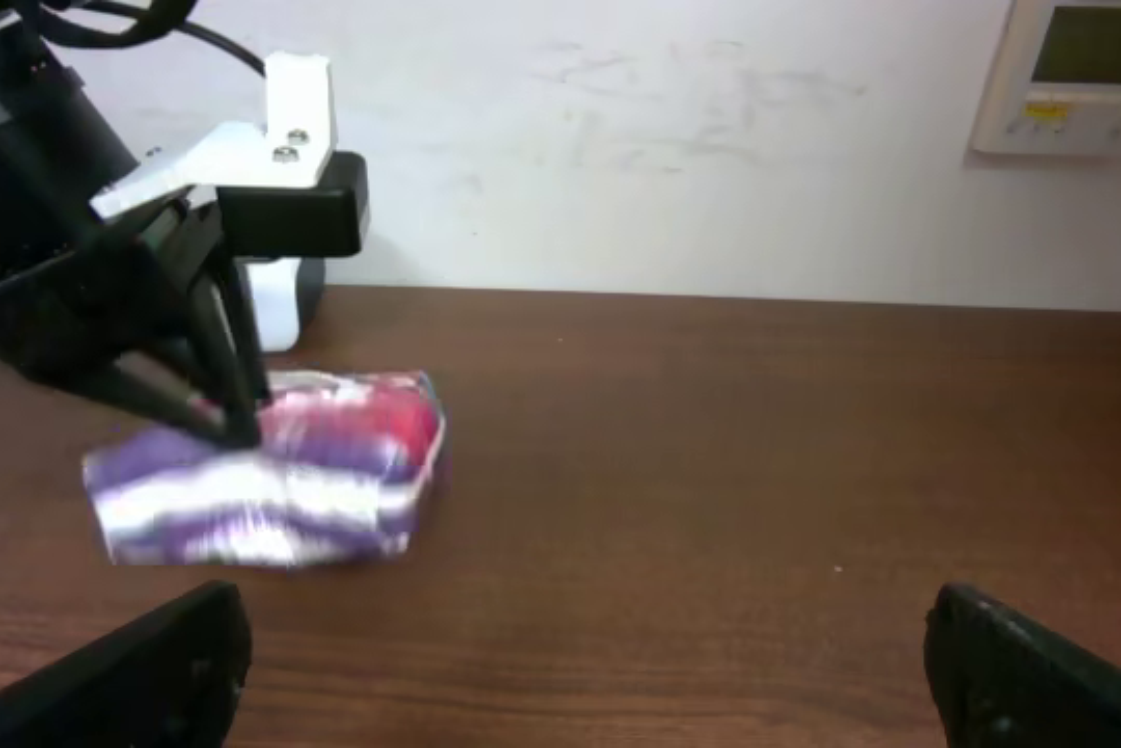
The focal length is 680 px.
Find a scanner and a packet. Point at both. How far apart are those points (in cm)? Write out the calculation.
Scanner: pixel (293, 291), depth ≈ 49.1 cm
Packet: pixel (277, 495), depth ≈ 28.0 cm
Offset across the image ≈ 13.7 cm
Depth offset = 49.1 - 28.0 = 21.1 cm
Straight-line distance = √(offset across the image² + depth offset²) = √(13.7² + 21.1²) = 25.2 cm
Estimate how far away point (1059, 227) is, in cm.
60.4
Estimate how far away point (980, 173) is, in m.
0.581
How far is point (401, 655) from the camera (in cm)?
28.3
